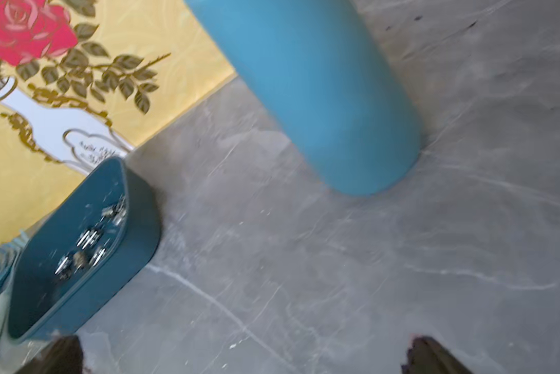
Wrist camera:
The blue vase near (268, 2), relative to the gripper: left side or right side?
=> Right.
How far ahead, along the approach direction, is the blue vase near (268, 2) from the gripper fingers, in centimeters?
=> Approximately 14.5cm.
